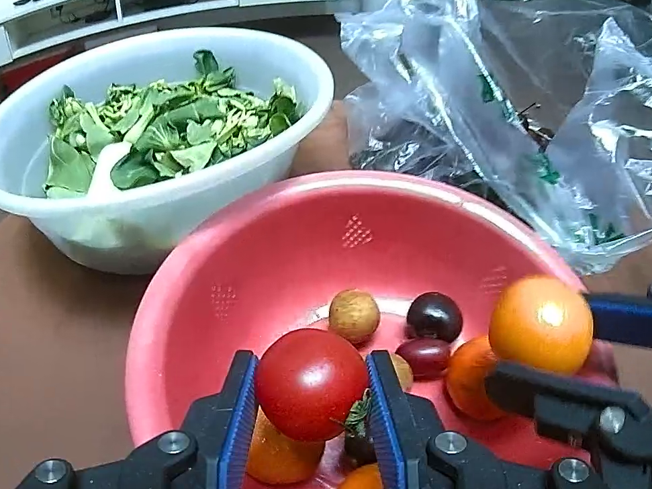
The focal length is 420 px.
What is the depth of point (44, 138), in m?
0.254
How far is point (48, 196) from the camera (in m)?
0.202
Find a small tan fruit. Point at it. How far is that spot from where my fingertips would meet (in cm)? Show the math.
Where the fingertips would meet: pixel (310, 368), depth ≈ 13.1 cm
Small tan fruit: pixel (351, 314), depth ≈ 19.3 cm
Ahead = object depth - fingertip depth = 19.3 - 13.1 = 6.2 cm
Right of the fingertips ≈ 1.9 cm
Down from the fingertips ≈ -0.9 cm
Straight-line distance = √(ahead² + right² + down²) = √(6.2² + 1.9² + (-0.9)²) = 6.5 cm
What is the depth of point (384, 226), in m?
0.214
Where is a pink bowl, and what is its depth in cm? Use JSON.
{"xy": [262, 269], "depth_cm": 19.9}
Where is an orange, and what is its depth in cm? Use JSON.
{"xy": [542, 324], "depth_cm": 11.1}
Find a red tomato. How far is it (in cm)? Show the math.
Pixel: (310, 375)
Opposite edges: (280, 432), (336, 334)
Apparent span = √((336 - 280)² + (432 - 334)²) = 113 px
Real span ≈ 3.0 cm
Distance = focal length · real span / apparent span = 420 · 3.0 / 113 = 11.2 cm
